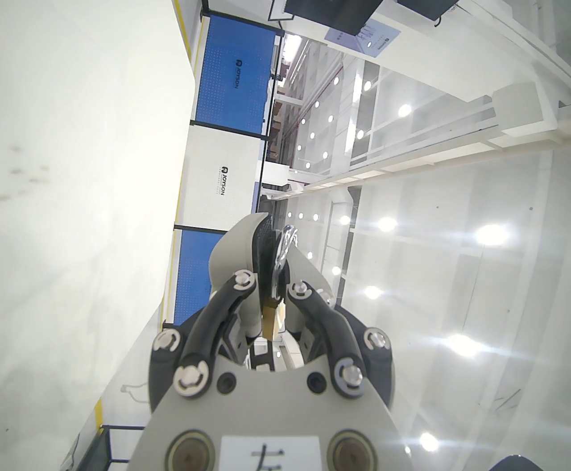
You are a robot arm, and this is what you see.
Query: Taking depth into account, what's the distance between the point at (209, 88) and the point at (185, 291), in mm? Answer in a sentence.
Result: In the real scene, the point at (209, 88) and the point at (185, 291) are separated by 2863 mm, point to point.
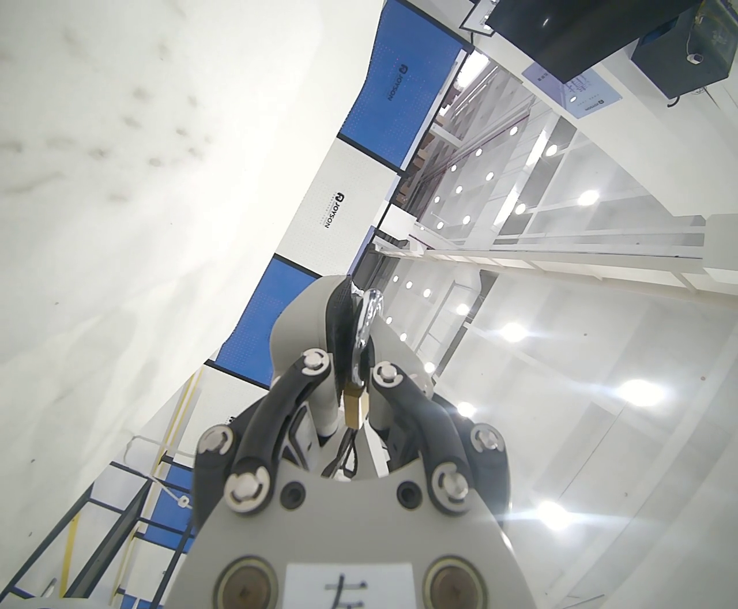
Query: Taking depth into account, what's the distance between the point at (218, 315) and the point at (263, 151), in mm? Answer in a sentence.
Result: In the real scene, the point at (218, 315) and the point at (263, 151) are separated by 248 mm, point to point.
